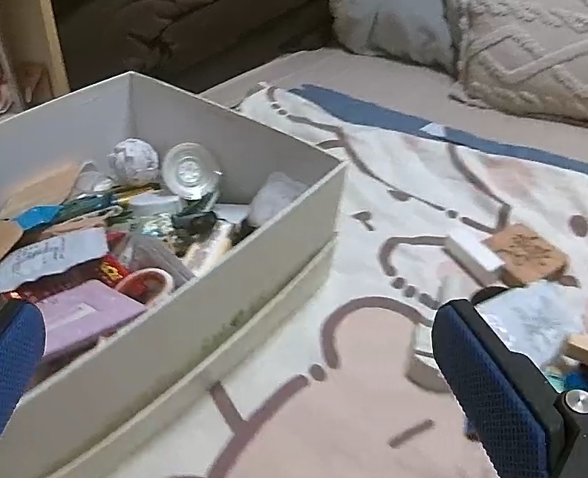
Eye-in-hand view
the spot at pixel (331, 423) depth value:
28.6 cm
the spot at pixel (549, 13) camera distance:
60.2 cm
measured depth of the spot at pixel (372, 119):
59.6 cm
